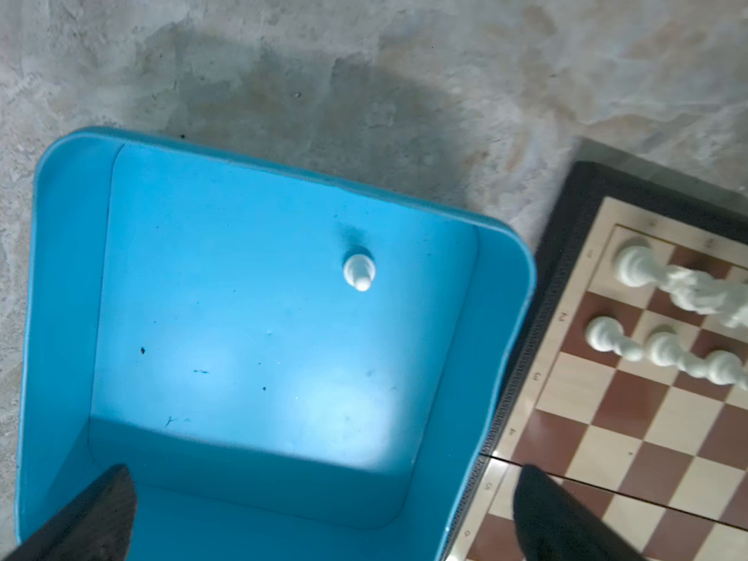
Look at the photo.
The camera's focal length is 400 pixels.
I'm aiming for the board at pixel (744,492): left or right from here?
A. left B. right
B

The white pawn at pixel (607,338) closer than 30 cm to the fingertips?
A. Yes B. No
A

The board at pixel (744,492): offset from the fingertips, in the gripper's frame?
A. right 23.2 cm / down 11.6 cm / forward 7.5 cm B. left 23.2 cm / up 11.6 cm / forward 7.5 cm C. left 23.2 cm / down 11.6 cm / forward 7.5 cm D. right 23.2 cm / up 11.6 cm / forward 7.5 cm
A

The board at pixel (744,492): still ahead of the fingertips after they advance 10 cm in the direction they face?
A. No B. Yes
A

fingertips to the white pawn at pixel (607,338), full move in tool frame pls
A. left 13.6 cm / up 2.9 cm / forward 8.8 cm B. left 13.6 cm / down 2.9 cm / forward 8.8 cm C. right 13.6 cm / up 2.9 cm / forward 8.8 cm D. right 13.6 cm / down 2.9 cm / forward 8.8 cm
D

